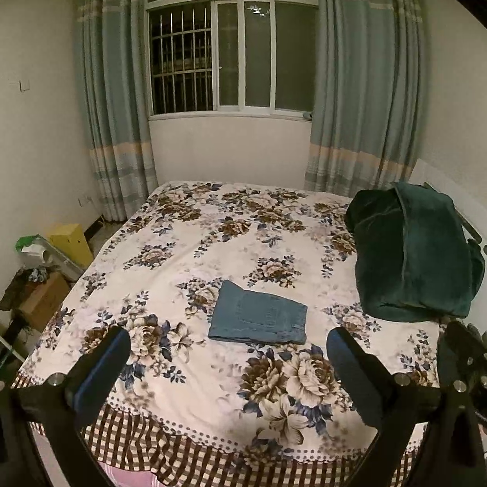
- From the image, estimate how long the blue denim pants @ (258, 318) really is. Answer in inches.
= 13
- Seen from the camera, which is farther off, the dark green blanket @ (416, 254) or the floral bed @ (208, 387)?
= dark green blanket
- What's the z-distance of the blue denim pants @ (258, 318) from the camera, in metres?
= 0.79
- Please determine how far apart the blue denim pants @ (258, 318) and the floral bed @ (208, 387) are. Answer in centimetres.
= 29
